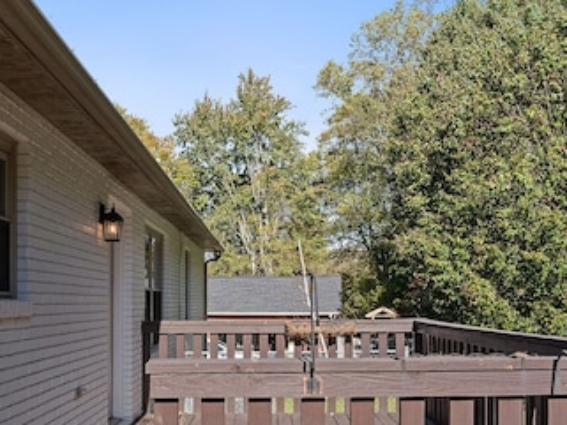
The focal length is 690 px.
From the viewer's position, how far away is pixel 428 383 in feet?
7.38

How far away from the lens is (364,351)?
5724mm

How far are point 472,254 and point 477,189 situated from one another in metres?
1.00

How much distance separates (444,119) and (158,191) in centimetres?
624

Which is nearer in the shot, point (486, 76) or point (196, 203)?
point (486, 76)

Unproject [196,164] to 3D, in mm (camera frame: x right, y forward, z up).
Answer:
(-4827, 38469, 2600)

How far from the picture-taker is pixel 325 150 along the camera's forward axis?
100ft

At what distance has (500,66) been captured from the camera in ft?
35.6

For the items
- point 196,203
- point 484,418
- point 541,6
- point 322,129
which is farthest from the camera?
point 196,203

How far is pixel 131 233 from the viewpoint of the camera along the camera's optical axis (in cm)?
727

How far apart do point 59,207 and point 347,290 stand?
27.5m

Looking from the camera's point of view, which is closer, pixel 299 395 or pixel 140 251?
pixel 299 395

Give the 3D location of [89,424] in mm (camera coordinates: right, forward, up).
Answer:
(-1507, 5171, -1642)

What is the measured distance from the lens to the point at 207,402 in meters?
2.23

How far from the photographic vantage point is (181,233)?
11.8 meters

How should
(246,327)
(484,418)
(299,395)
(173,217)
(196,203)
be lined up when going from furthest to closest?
(196,203), (173,217), (246,327), (484,418), (299,395)

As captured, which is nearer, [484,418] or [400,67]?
[484,418]

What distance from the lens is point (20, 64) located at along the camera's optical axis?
11.0 feet

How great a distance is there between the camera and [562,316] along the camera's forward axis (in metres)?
9.28

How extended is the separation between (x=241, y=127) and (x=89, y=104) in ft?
114

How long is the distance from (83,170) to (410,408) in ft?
12.6

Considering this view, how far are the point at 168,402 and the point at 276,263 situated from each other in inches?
1357

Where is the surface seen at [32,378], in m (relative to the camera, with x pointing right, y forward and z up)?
(-1.50, 4.00, -0.99)
